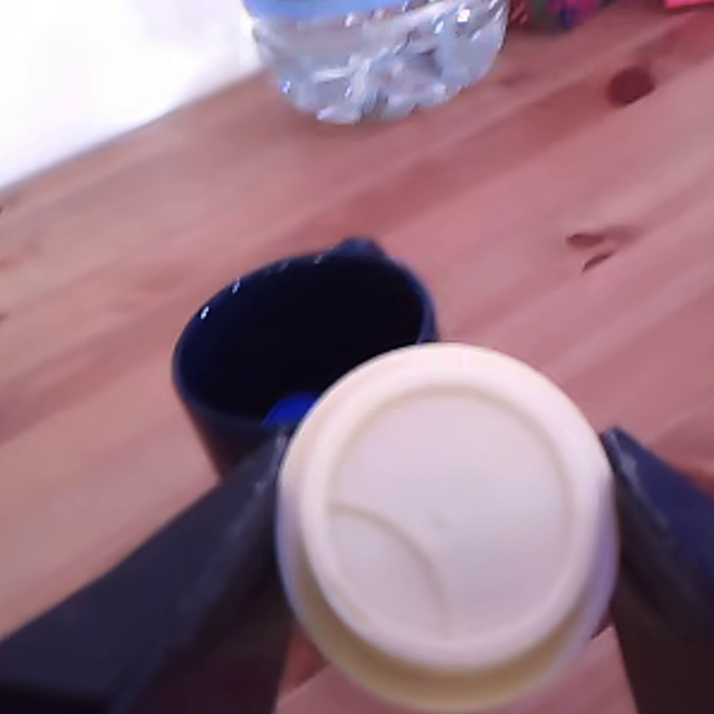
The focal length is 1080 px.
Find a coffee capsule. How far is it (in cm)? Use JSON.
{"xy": [449, 521], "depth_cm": 11.2}
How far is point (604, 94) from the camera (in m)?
0.588
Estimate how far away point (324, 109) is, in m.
0.621
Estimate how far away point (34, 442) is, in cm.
45.9
